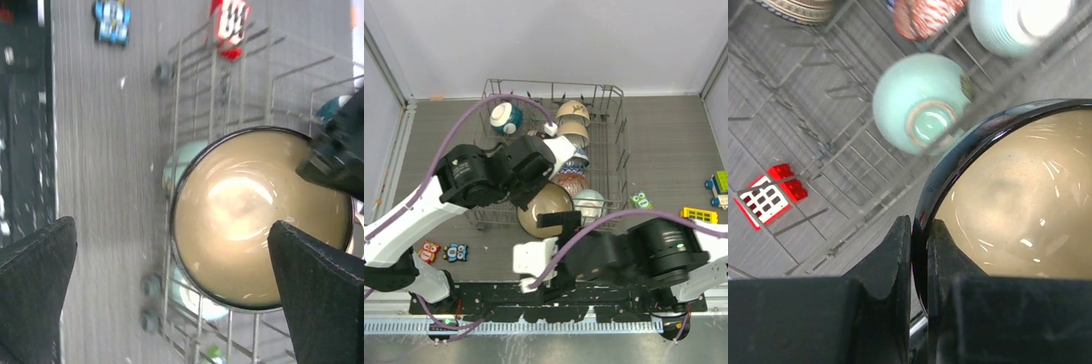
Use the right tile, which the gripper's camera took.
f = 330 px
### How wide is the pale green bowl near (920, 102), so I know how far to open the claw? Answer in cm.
11.2 centimetres

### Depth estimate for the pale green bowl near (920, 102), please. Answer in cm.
33.3 centimetres

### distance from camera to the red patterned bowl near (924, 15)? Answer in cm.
37.2 centimetres

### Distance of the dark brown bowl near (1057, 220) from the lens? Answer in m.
0.174 metres

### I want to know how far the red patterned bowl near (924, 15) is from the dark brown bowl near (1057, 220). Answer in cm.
29.8 centimetres

